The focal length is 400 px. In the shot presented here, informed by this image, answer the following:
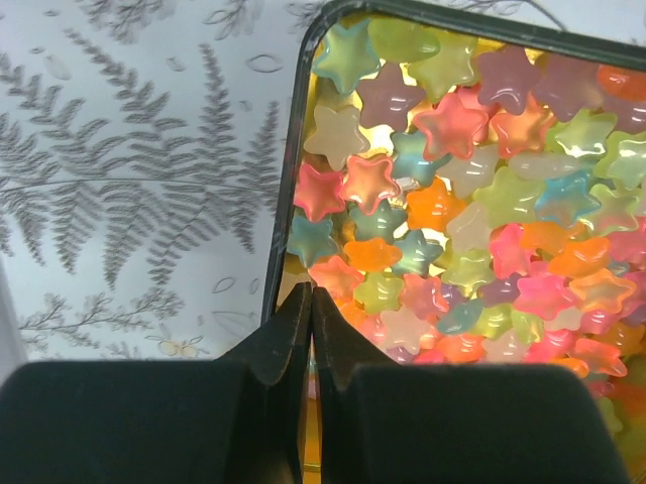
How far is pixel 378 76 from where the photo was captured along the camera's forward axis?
0.123m

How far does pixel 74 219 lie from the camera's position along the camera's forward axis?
0.159 m

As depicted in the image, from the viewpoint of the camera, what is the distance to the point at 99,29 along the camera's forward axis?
0.411ft

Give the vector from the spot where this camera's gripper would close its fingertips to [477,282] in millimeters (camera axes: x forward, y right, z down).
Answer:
(5, 65, -3)

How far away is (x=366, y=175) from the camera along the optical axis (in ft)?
0.448

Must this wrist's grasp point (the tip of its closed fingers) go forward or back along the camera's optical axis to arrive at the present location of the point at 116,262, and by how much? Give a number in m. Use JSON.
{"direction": "forward", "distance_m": 0.020}

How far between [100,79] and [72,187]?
0.146 ft

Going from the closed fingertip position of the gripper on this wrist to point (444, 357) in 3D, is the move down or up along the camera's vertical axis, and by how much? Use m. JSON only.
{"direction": "down", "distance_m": 0.030}

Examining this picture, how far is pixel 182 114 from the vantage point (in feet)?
0.452

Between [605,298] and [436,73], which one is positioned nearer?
[436,73]

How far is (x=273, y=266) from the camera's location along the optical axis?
0.161 m

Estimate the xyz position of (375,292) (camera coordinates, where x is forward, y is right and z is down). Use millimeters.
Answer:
(157, 24, 19)

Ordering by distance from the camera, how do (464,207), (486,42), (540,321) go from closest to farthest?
(486,42) < (464,207) < (540,321)

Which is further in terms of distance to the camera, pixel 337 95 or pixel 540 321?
pixel 540 321

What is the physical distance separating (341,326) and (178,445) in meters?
0.074

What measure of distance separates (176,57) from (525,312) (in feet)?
0.530

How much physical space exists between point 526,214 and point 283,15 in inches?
4.18

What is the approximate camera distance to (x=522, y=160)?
0.132 meters

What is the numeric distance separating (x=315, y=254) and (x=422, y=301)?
4.8 centimetres

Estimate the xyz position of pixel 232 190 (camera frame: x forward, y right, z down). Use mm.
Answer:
(151, -31, -21)

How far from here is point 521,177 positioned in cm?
13.5

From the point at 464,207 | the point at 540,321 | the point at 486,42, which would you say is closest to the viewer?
the point at 486,42

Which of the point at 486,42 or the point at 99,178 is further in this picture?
the point at 99,178

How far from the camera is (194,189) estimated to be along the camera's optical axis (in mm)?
151

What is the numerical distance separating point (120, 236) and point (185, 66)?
0.245ft

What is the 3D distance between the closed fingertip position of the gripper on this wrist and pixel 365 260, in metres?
0.024

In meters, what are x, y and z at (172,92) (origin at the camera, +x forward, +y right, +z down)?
(0.134, -0.049, -0.052)
